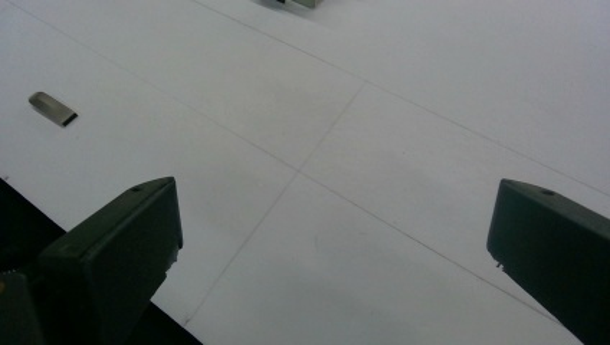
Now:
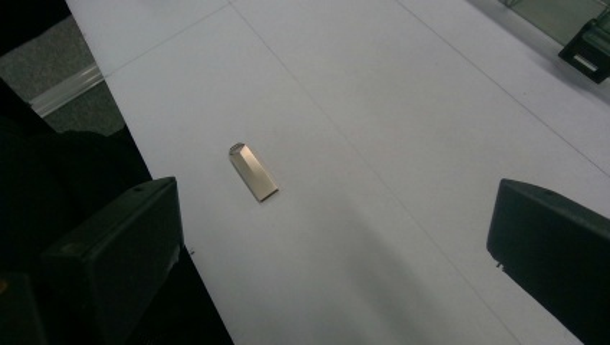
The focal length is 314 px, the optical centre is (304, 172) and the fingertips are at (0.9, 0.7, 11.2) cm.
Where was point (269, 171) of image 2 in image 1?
[67, 105]
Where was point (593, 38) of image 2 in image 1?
out of view
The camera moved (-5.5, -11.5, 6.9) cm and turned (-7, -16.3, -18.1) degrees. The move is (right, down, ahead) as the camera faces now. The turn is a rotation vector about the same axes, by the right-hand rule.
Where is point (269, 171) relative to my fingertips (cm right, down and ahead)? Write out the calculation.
In image 1: (67, 105)
Lens distortion: small
Without the rotation = (67, 105) rotated by (7, 16.3, 18.1) degrees = (210, 25)
Disparity in y = 25 - 171 = -146 px
Pixels from centre = 25 - 172 = -147 px
Depth = (focal length · move down - pixels from centre · move ahead) / disparity = (314 · (-11.5) - (-147) · 6.9) / (-146) = (-3611 - (-1014.3)) / (-146) = -2596.7 / (-146) = 17.8 cm
Right of the camera = (x - centre x) · depth / focal length = (269 - 304) · 17.8 / 314 = -2.0 cm
Down from the camera = (y - centre y) · depth / focal length = (171 - 172) · 17.8 / 314 = -0.1 cm
Offset = (right, down, depth) - fingertips = (-2.0, -0.1, 17.8) - (0.9, 0.7, 11.2) = (-2.9, -0.8, 6.6) cm
Between the fingers? no
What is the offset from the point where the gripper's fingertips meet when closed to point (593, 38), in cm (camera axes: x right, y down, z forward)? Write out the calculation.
In image 1: out of view, so can't triangulate
Estimated depth ≈ 16.0 cm
Right of the camera = (x - centre x) · depth / focal length = (593 - 304) · 16.0 / 314 = 14.7 cm
Down from the camera = (y - centre y) · depth / focal length = (38 - 172) · 16.0 / 314 = -6.8 cm
Offset = (right, down, depth) - fingertips = (14.7, -6.8, 16.0) - (0.9, 0.7, 11.2) = (13.8, -7.5, 4.8) cm
Between the fingers? no
